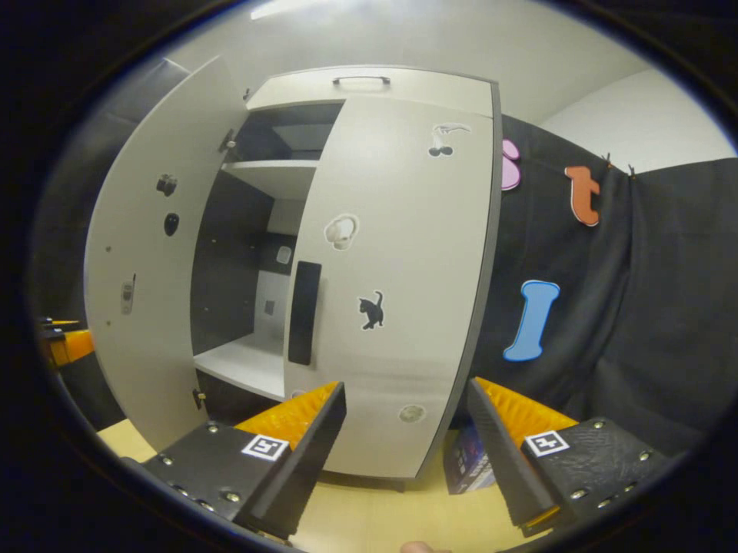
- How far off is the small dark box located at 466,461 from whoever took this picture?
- I'd estimate 400 mm.
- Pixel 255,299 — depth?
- It's about 612 mm away.
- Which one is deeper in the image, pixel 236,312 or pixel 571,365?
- Pixel 571,365 is farther.
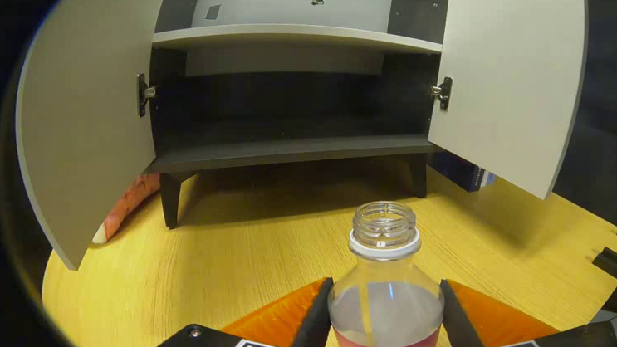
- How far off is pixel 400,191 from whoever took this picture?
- I'd estimate 477 mm.
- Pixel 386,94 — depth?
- It's about 561 mm away.
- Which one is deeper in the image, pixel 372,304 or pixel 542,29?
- Pixel 542,29 is farther.
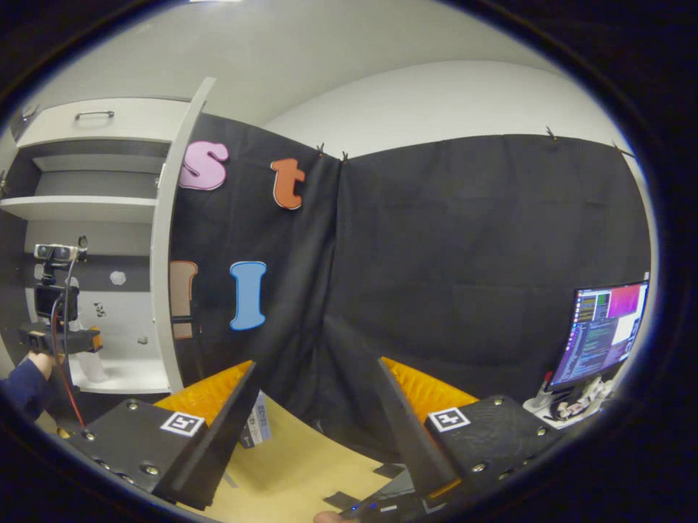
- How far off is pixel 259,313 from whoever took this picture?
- I'd estimate 879 mm.
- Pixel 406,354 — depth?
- It's about 884 mm away.
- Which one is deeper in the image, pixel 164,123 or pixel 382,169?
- Pixel 382,169 is farther.
